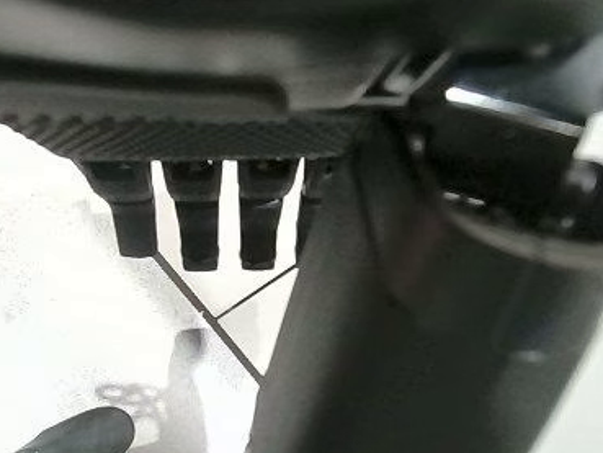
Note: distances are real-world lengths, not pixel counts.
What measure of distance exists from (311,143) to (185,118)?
1.8 cm

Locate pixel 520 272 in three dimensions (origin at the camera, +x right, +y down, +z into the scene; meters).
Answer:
(0.020, 0.005, 0.048)

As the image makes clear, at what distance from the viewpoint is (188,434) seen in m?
0.611

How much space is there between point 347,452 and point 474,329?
0.023 m

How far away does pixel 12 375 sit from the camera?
0.559 m

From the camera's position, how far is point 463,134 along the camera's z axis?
0.056 meters

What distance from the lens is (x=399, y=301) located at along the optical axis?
0.172 ft

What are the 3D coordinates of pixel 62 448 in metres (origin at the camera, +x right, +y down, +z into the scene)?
(-0.253, 0.235, 0.484)

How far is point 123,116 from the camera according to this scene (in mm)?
66

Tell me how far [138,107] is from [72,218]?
0.638m

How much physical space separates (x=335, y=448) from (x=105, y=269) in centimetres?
62.8

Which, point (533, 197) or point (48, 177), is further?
point (48, 177)

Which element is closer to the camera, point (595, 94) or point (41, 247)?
point (595, 94)

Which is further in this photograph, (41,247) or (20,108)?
(41,247)

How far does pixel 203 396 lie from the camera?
0.631m

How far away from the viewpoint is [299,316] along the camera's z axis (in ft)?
0.221

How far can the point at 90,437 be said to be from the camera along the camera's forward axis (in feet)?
1.682

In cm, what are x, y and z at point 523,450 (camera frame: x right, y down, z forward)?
(2.7, 2.7, 6.1)

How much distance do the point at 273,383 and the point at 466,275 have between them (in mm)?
36

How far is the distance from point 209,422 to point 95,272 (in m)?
0.248

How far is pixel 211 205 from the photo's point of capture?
0.154 metres
